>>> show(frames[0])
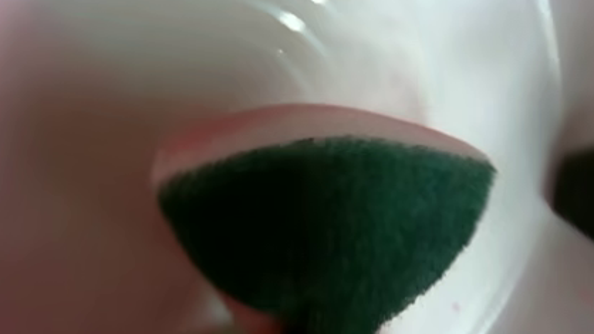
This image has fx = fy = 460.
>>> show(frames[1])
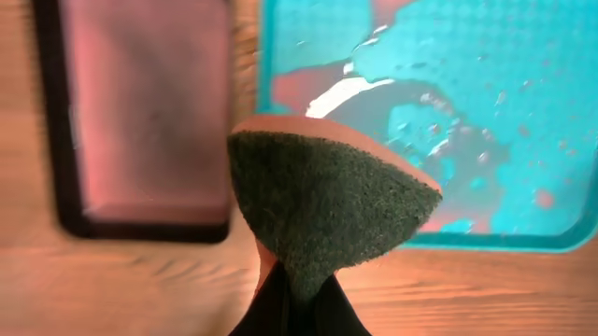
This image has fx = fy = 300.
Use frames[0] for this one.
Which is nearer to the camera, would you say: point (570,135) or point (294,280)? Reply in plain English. When point (570,135) and point (294,280) are compared by distance to the camera, the closer is point (294,280).
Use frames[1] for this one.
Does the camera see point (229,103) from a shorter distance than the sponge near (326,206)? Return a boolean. false
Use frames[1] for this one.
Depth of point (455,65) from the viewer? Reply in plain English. Seen from the camera, point (455,65) lies at a depth of 32.9 cm.
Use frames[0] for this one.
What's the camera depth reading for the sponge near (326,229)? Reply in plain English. The sponge near (326,229) sits 7.2 cm from the camera.
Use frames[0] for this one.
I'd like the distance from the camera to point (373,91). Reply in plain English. The distance from the camera to point (373,91) is 10.0 cm.
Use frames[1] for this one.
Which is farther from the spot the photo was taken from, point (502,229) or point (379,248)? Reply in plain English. When point (502,229) and point (379,248) are compared by camera distance, the farther is point (502,229).
